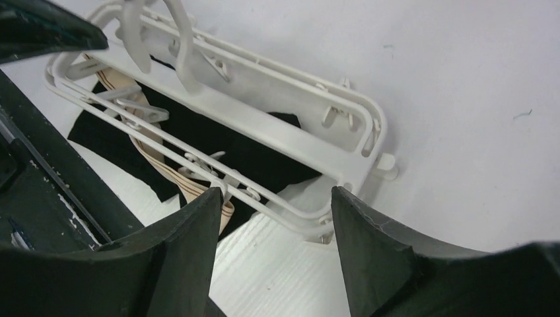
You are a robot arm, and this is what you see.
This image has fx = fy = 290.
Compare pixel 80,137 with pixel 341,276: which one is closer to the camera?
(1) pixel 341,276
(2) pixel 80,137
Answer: (1)
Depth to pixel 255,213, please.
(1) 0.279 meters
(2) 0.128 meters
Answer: (1)
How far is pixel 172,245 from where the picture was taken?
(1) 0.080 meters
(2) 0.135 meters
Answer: (1)
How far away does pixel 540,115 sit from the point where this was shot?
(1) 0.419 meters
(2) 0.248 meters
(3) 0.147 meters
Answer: (2)
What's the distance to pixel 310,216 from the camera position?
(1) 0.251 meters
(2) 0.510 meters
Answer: (1)
